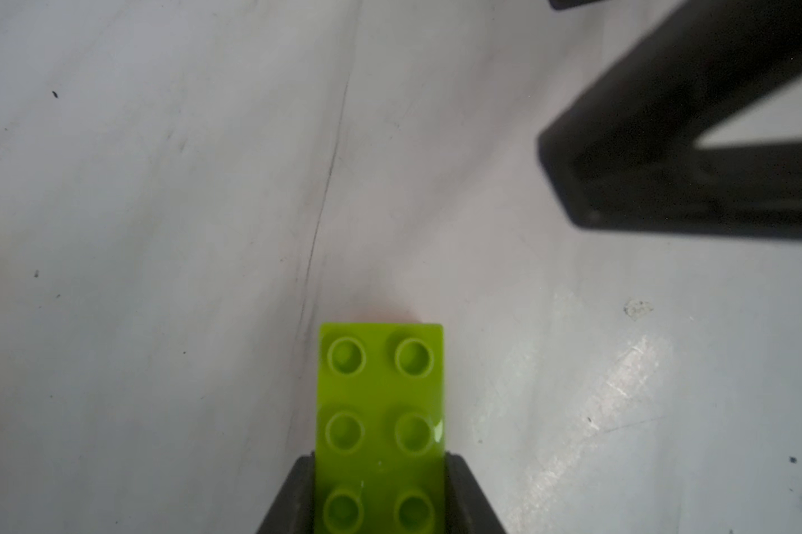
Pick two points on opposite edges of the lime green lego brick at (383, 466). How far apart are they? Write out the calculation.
Real size ≈ 2.8 cm
Edges: (315, 466), (443, 466)
Size in the image = 443 - 315 = 128 px
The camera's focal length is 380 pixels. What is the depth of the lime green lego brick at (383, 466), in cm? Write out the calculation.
Distance from the camera = focal length × real size / size in the image = 380 × 2.8 / 128 = 8.3 cm
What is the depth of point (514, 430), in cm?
14.5
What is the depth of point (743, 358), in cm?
14.4
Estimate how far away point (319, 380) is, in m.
0.086
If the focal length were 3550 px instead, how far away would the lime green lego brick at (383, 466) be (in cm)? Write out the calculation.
Distance from the camera = focal length × real size / size in the image = 3550 × 2.8 / 128 = 77.7 cm
